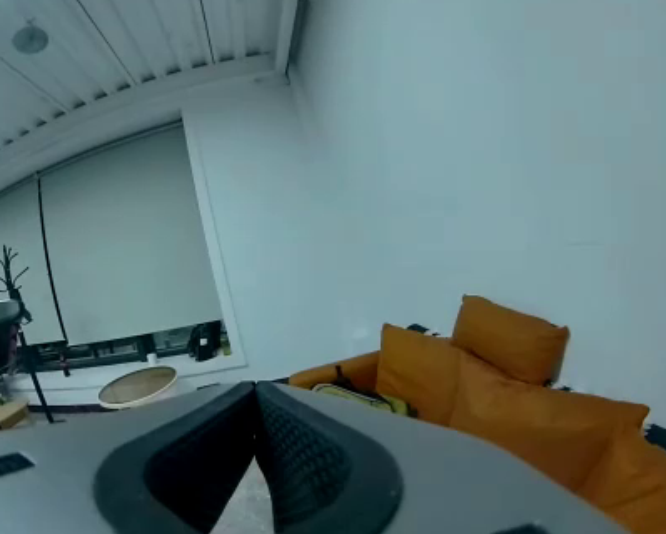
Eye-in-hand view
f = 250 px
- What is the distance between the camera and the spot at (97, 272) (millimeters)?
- approximately 1551 mm
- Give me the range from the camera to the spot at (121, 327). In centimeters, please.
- approximately 164 cm
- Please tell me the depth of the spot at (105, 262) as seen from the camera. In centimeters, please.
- approximately 157 cm
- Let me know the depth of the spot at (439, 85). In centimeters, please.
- approximately 74 cm
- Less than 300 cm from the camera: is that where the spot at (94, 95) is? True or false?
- true
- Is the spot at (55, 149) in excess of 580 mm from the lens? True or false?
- true
